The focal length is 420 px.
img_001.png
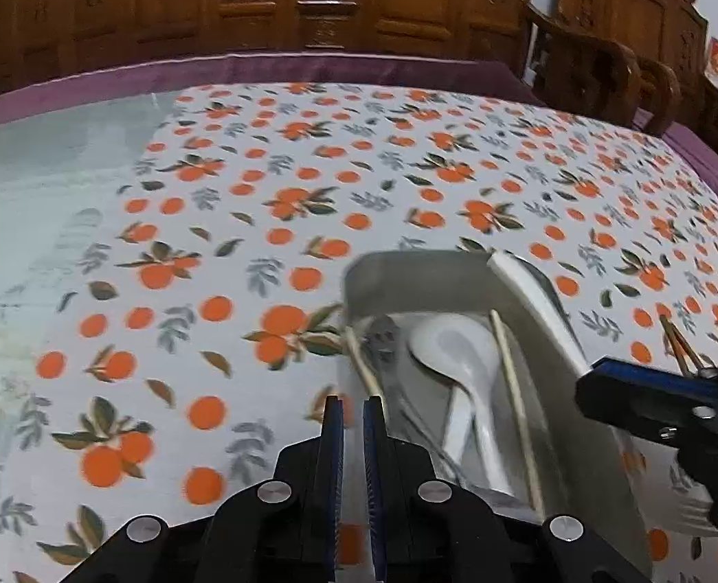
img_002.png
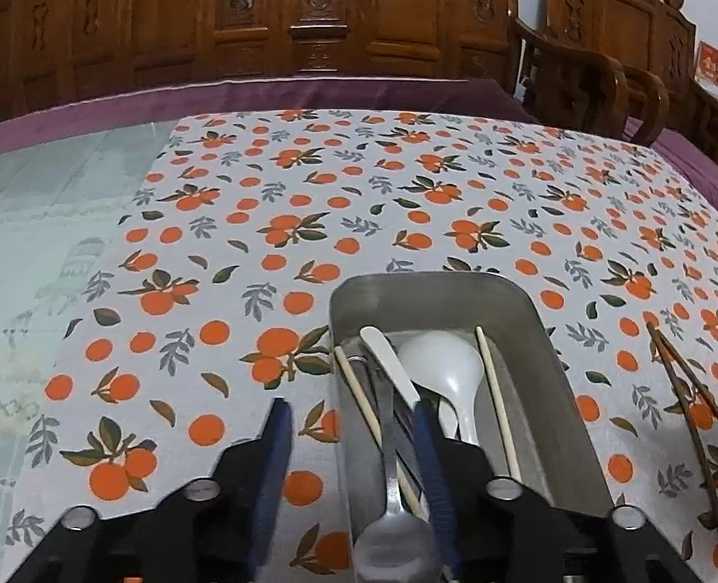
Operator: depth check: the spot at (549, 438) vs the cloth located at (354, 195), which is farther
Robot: The cloth located at (354, 195)
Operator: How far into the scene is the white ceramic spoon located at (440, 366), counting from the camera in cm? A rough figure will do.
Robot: 24 centimeters
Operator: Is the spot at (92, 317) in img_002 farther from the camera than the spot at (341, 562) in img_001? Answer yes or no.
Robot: Yes
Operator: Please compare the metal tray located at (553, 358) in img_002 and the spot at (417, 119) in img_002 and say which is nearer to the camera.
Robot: The metal tray located at (553, 358) in img_002
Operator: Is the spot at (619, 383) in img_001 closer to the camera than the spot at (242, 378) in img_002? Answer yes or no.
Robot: Yes
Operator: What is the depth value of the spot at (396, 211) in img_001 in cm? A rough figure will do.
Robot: 35 centimeters
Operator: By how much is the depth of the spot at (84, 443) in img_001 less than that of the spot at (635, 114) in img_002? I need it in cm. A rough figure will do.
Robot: 99 centimeters
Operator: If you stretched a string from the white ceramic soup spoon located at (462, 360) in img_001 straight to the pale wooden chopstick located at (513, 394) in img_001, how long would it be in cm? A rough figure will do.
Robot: 4 centimeters
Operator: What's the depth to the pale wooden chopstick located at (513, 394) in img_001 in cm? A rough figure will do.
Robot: 23 centimeters
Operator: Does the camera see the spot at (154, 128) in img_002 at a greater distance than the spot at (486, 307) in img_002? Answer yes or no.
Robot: Yes
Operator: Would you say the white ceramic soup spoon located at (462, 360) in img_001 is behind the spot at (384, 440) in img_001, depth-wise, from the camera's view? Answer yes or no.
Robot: Yes
